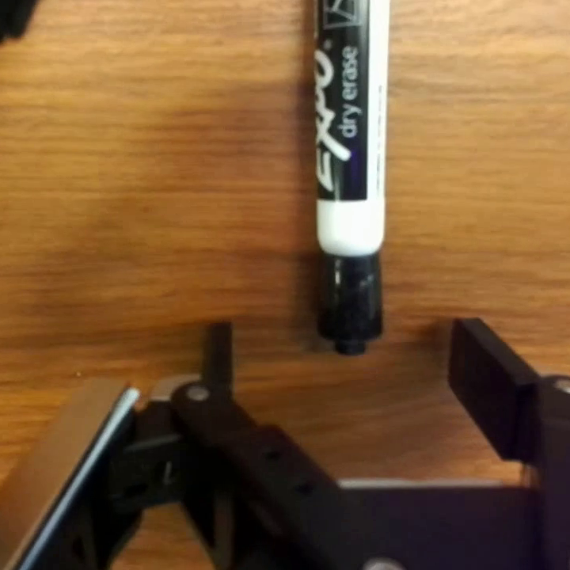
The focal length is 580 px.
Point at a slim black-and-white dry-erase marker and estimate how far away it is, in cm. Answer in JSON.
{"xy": [351, 169], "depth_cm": 15.4}
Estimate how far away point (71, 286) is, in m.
0.177
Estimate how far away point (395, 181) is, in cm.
17.2
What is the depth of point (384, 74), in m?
0.152
